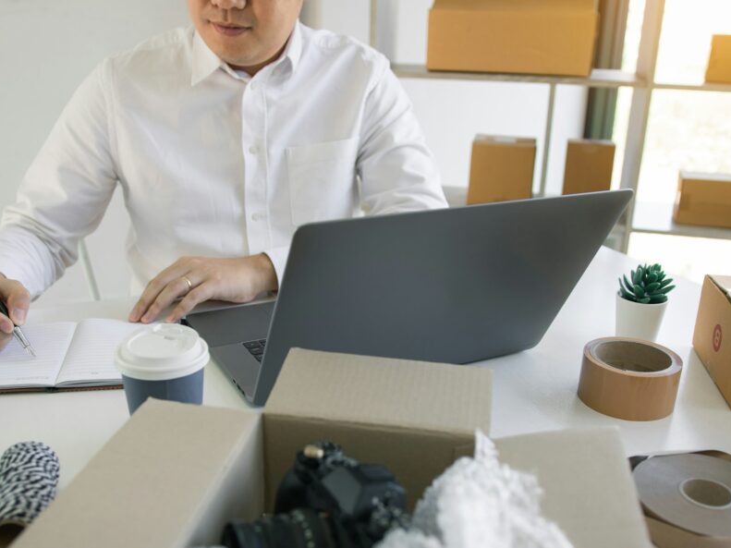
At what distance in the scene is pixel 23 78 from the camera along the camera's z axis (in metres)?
2.29

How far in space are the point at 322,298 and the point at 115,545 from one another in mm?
379

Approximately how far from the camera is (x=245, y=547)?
0.47 m

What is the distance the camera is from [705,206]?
231 centimetres

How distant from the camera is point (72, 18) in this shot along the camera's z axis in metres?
2.29

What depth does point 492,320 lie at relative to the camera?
0.97m

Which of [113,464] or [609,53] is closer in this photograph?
[113,464]

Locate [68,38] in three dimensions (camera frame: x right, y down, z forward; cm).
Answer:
(-94, -74, 230)

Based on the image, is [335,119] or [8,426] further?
[335,119]

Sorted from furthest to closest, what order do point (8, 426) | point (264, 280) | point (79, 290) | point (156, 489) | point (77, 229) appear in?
point (79, 290), point (77, 229), point (264, 280), point (8, 426), point (156, 489)

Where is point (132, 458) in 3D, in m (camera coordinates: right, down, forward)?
(-0.18, 0.14, 0.55)

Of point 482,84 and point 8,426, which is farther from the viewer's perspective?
point 482,84

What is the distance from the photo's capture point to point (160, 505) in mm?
503

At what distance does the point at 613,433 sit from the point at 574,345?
1.66ft

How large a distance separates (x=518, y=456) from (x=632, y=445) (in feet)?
1.09

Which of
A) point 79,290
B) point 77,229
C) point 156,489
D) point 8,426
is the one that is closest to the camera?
point 156,489

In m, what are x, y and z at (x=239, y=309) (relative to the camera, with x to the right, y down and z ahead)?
(-0.20, 0.06, 1.18)

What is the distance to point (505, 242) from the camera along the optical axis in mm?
863

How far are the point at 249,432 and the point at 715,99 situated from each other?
102 inches

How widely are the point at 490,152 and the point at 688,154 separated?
102 centimetres

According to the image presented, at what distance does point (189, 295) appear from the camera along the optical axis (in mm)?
1147

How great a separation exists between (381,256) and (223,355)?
345 mm

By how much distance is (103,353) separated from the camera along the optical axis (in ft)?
3.34
